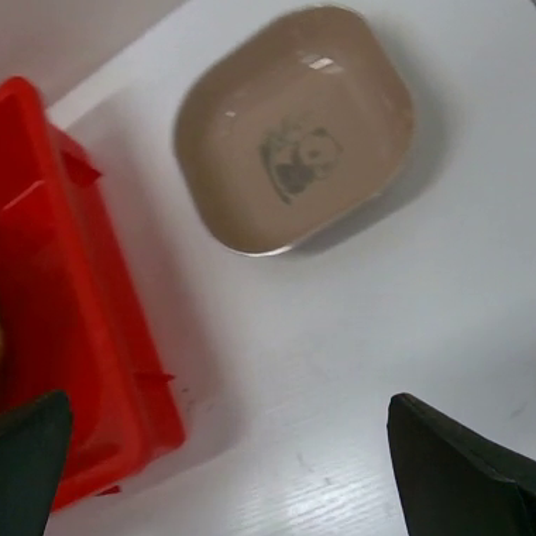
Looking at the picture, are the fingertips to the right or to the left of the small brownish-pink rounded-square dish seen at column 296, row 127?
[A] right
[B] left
[B]
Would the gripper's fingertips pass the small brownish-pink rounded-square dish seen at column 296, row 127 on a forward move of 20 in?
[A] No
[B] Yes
[B]
